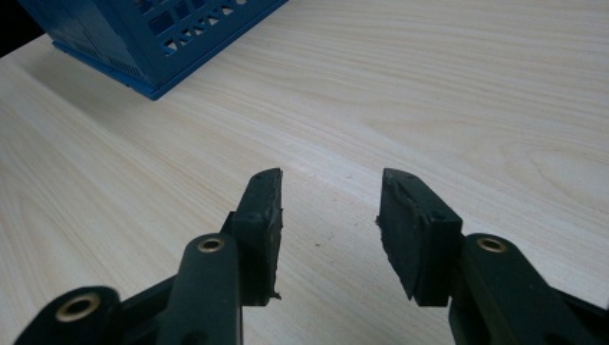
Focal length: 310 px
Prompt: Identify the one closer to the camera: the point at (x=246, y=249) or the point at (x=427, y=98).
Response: point at (x=246, y=249)

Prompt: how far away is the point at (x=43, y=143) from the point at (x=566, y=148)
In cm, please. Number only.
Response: 37.3

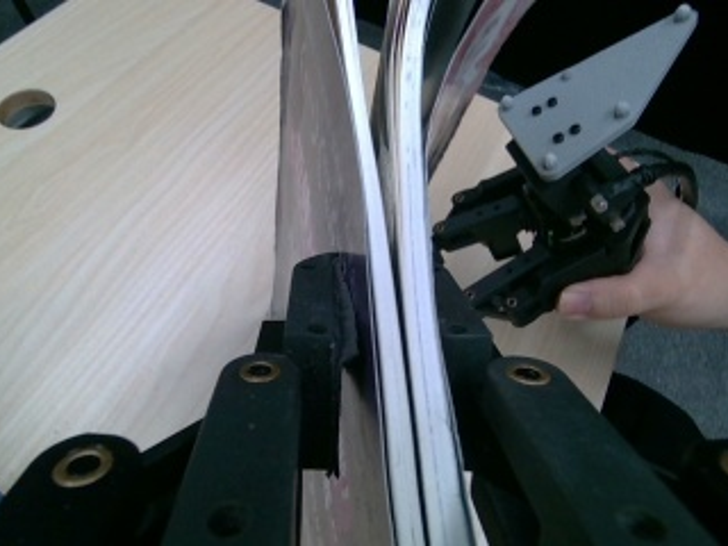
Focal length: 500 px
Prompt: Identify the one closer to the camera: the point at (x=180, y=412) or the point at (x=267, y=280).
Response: point at (x=180, y=412)

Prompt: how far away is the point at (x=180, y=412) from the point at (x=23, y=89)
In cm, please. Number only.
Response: 33.9

